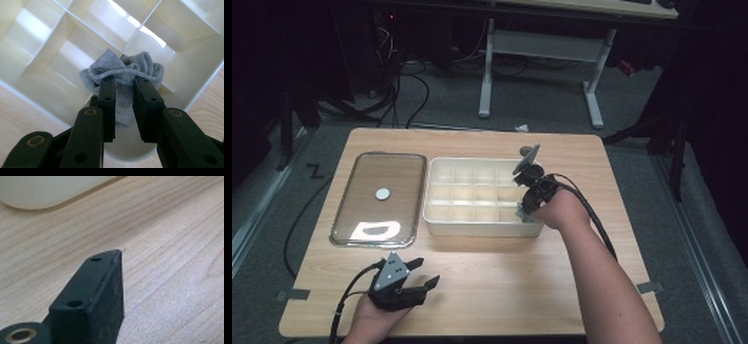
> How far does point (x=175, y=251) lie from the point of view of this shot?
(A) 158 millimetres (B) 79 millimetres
A
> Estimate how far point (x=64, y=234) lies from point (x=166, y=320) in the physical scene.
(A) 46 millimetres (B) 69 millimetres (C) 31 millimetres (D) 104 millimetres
B
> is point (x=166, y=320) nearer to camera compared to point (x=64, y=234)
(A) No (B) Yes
B
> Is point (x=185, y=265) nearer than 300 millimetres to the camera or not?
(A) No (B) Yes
B
